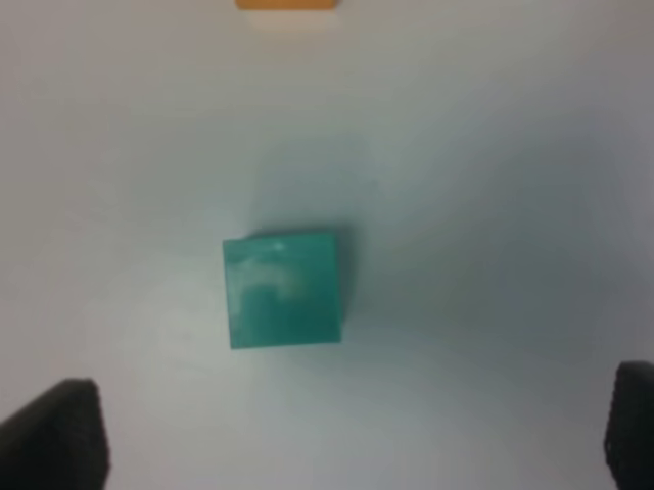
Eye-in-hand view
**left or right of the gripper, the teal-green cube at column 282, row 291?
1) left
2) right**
1

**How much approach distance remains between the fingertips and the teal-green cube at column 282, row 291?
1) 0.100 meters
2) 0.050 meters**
1

